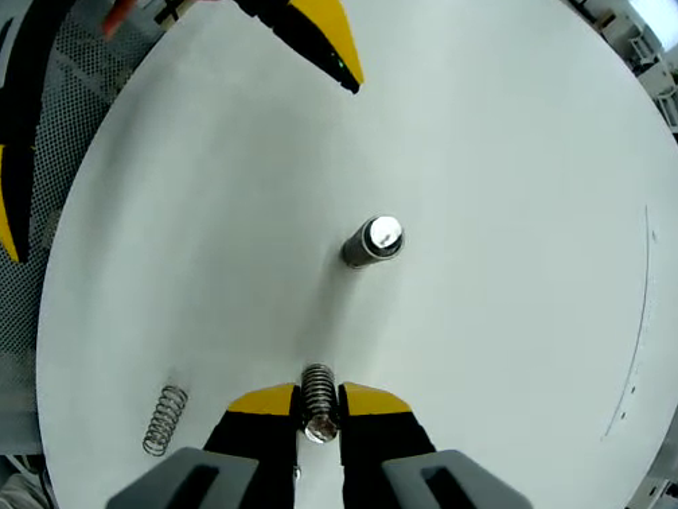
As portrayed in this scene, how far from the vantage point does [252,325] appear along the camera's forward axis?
0.475ft

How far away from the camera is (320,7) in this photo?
0.08 metres

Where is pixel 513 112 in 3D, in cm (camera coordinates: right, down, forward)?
(14.5, -11.5, 18.1)

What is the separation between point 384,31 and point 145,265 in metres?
0.24

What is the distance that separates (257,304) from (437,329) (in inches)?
4.06

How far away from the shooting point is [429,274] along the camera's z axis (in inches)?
6.22

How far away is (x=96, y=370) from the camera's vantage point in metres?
0.13

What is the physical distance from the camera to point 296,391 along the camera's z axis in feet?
0.34

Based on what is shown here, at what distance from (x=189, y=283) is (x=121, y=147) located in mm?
113

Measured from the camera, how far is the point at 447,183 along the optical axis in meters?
0.17

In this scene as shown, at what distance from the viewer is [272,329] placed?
14.6 centimetres

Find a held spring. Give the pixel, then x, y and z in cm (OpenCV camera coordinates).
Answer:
(319, 392), at (-0.8, 5.8, 11.0)

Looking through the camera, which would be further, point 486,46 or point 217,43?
point 486,46

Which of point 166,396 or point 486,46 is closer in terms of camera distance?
point 166,396

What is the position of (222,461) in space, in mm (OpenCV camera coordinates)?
(-27, 51, 52)

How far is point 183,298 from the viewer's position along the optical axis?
0.466 ft

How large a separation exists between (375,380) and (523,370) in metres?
0.11

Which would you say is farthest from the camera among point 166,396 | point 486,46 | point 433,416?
point 486,46
